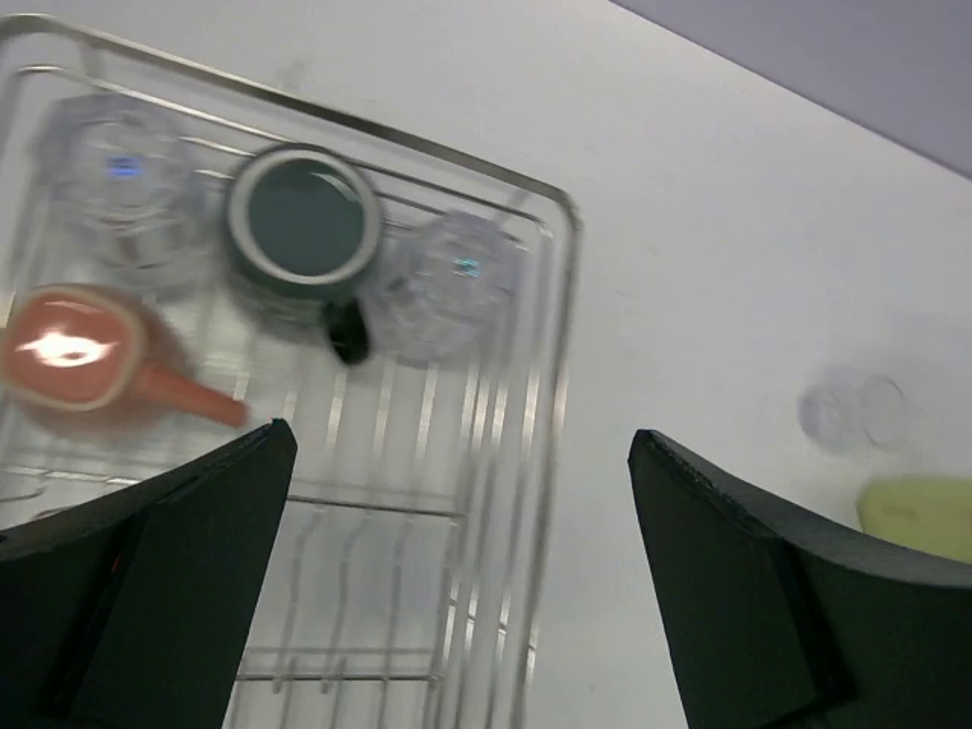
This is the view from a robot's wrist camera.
1. To set a cup down as far from the dark mug as possible, which side of the image should it go on, left or right? Format: JSON
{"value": "right"}
2. Say someone nudges the dark mug straight away from the middle of the picture. Would it slide right or left? Format: JSON
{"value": "left"}
